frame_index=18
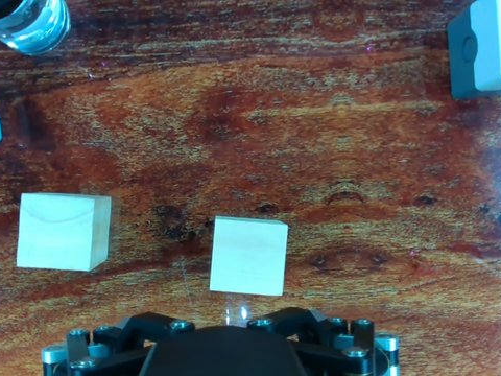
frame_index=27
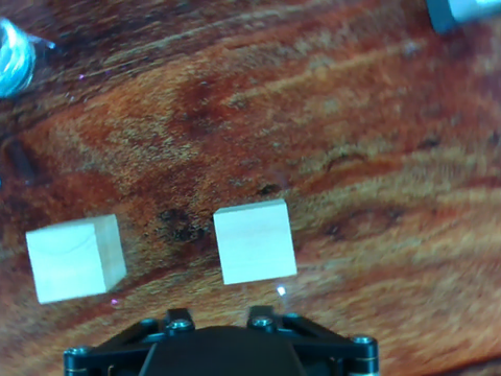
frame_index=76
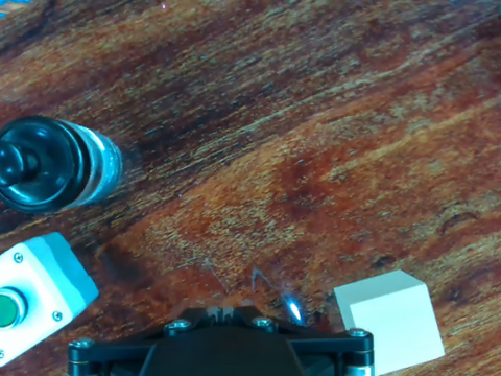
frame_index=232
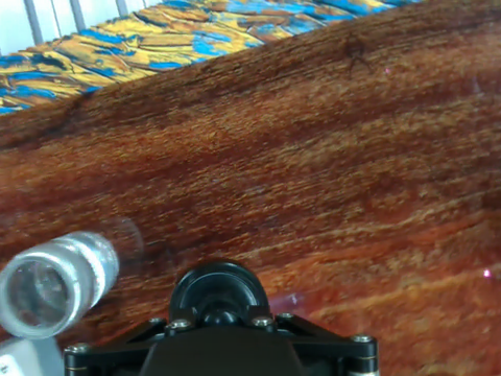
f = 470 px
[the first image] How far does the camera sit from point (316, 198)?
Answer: I'd estimate 17.4 in.
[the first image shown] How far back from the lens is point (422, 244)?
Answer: About 17.7 in from the camera.
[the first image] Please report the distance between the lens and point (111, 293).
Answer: Estimated at 17.0 in.
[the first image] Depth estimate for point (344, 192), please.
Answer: Approximately 17.5 in.
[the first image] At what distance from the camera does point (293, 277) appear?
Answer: About 17.4 in.
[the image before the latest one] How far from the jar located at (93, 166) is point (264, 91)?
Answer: Looks like 6.5 in.
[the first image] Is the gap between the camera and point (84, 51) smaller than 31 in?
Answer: yes
